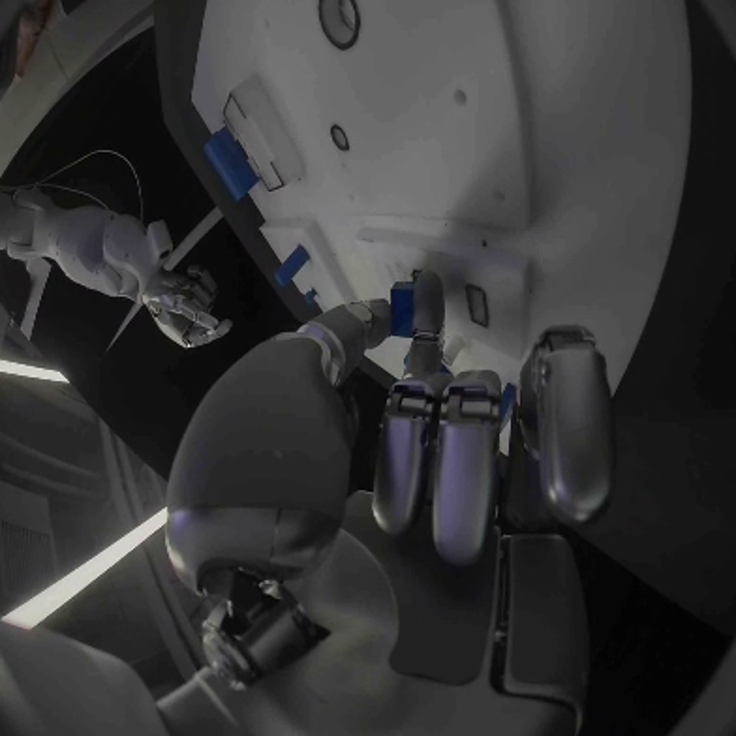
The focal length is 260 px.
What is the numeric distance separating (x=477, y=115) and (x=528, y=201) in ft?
0.10

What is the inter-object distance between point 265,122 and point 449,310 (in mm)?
160

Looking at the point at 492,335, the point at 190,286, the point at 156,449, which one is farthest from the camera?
the point at 156,449

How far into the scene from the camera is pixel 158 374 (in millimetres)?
769

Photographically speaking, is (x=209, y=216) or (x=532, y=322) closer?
(x=532, y=322)

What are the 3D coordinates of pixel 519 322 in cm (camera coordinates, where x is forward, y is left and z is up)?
(10.9, -7.2, 1.7)

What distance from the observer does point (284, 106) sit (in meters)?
0.13

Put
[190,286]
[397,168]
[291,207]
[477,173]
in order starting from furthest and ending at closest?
[190,286]
[291,207]
[397,168]
[477,173]

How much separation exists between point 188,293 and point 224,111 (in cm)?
31.0

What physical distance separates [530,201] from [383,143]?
64 mm

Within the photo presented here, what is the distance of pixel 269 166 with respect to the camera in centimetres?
15.5

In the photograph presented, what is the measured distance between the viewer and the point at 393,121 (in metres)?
0.08

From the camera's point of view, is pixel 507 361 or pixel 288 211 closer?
pixel 507 361

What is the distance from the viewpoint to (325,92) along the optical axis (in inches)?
3.68

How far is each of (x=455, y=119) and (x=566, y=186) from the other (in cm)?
4.2

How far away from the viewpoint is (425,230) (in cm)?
12.8

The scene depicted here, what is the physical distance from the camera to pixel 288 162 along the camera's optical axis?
15.4 cm

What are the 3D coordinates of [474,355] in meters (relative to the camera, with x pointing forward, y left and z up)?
(0.173, -0.075, 0.006)

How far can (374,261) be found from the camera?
17.3 centimetres

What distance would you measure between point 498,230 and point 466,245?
1.9 centimetres

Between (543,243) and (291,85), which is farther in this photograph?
(291,85)

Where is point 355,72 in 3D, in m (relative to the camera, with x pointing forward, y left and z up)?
(0.076, 0.005, 0.095)

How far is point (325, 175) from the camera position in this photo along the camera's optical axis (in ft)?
0.51
